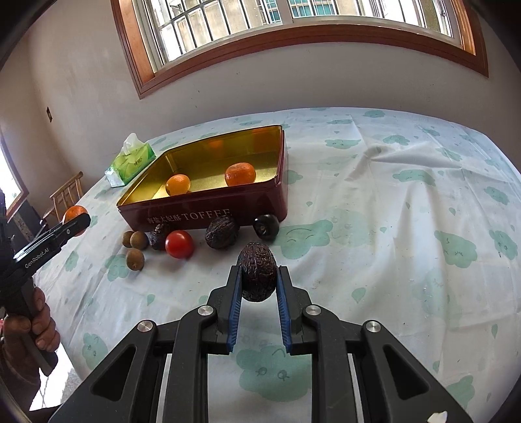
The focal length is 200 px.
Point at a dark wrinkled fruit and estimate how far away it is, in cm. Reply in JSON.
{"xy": [257, 276], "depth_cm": 11.2}
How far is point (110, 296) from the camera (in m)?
0.184
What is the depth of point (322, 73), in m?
0.500
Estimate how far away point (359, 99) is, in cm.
51.4
